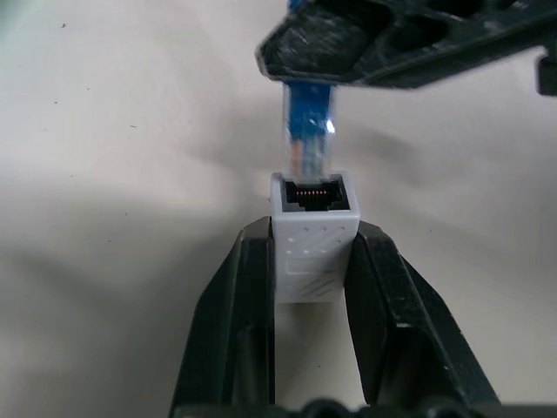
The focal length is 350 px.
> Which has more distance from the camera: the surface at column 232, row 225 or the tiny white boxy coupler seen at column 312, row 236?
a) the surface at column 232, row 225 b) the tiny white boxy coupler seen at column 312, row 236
a
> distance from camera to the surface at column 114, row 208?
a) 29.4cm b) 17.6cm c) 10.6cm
c
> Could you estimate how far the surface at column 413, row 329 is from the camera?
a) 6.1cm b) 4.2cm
a
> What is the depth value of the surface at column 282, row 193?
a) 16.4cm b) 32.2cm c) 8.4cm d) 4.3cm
c
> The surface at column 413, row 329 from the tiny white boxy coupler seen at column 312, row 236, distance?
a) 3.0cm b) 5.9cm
a
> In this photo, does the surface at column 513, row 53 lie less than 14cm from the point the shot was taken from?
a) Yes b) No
a
